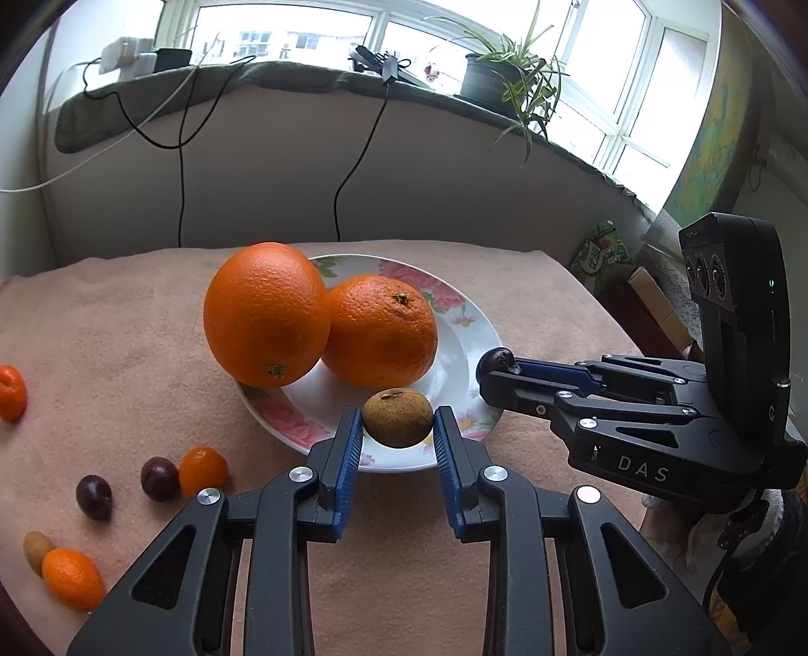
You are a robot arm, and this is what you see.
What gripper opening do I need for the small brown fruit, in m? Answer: 0.03 m
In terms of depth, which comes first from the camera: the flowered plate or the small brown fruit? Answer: The small brown fruit
